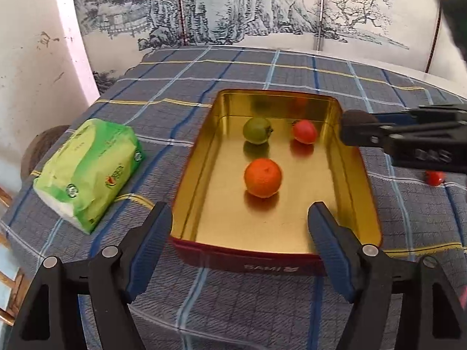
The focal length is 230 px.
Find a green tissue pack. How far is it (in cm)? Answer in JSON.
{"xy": [79, 182], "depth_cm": 19.5}
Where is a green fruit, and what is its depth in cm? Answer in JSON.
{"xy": [257, 130], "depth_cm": 28.5}
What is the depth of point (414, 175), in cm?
24.9
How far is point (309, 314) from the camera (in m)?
0.143
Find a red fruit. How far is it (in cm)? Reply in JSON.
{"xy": [304, 130], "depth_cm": 28.9}
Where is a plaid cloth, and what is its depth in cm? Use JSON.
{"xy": [200, 320], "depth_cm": 13.6}
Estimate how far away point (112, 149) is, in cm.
23.6
